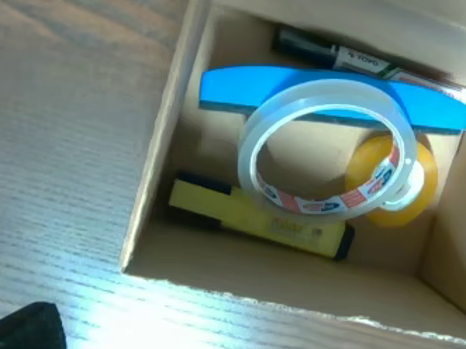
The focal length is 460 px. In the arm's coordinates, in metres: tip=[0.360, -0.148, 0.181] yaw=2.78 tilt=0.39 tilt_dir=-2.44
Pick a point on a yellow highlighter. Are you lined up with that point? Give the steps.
Yellow highlighter: at (210, 203)
Spot straight below the gripper: (210, 192)
Error right in the picture ≈ 0.000 m
Error up in the picture ≈ -0.006 m
Picture right, in the arm's axes = (cos(yaw), sin(yaw)) = (cos(2.78), sin(2.78)) = (-0.935, 0.354)
Picture up, in the arm's axes = (-sin(yaw), cos(yaw)) = (-0.354, -0.935)
Move = error right * picture right + error up * picture up = 0.000 * (-0.935, 0.354) + (-0.006) * (-0.354, -0.935) = (0.002, 0.006) m
Goal = tip + move = (0.360, -0.148) + (0.002, 0.006) = (0.362, -0.142) m
Length of the move = sqrt(0.002^2 + 0.006^2) = 0.006 m
Lined up (within 0.02 m)? 0.006 < 0.02, so yes
